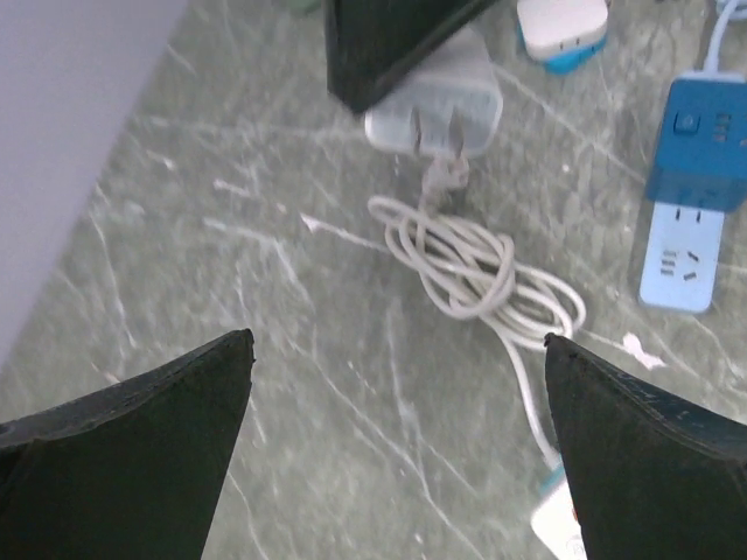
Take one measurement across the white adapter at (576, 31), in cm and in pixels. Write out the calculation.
Real size ≈ 6.5 cm
Edge pixels: (521, 31), (606, 31)
Apparent size = 606 - 521 = 85 px
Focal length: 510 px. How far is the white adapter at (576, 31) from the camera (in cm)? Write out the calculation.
Depth = focal length × real size / apparent size = 510 × 6.5 / 85 = 39.0 cm
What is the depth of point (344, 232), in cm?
45.2
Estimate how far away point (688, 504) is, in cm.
7.1
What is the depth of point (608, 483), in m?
0.099
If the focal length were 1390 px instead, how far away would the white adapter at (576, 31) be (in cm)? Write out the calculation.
Depth = focal length × real size / apparent size = 1390 × 6.5 / 85 = 106.3 cm
